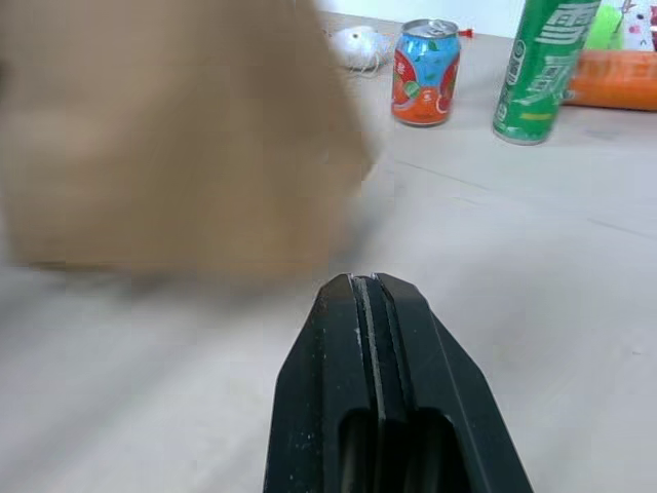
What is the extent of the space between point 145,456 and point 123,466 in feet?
0.036

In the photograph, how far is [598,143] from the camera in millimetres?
366

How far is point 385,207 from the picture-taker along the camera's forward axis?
32.7cm

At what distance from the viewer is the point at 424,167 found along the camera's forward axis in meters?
0.362

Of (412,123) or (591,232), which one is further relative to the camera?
(412,123)

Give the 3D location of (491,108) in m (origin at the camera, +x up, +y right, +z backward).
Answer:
(0.148, 0.179, -0.426)

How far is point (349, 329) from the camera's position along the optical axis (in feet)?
0.226

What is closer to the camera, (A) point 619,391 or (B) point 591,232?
(A) point 619,391

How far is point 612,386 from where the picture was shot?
208mm

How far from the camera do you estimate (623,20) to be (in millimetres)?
444

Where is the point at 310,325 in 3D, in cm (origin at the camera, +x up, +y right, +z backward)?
(-1.4, -0.2, -7.4)

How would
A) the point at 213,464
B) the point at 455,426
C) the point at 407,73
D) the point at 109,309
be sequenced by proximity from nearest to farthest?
the point at 455,426
the point at 213,464
the point at 109,309
the point at 407,73

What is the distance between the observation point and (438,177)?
350 mm

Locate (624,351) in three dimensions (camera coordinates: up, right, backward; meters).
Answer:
(-0.058, 0.168, -0.222)

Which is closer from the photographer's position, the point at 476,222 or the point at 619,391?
the point at 619,391

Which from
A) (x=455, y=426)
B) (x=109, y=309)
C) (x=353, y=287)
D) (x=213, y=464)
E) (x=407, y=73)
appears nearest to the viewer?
(x=455, y=426)

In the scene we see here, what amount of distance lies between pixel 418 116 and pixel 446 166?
0.291 feet

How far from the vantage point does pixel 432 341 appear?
0.067 m

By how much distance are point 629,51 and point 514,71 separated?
147 millimetres

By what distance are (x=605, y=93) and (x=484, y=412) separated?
18.82 inches

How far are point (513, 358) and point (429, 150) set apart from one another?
221mm

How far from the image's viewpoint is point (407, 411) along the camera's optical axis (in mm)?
59

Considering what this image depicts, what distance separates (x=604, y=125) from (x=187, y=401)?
1.426ft
